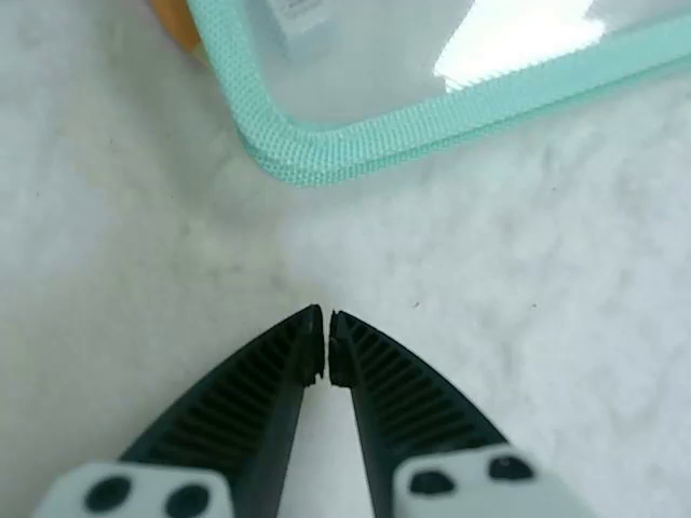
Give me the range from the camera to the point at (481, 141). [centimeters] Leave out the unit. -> 14.3
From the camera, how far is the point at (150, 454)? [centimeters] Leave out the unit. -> 8.2
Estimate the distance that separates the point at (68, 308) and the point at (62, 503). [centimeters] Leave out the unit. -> 8.2
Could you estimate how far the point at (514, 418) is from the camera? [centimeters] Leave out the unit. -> 13.4
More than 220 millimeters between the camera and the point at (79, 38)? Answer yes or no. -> no
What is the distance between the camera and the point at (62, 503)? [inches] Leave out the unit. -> 2.7
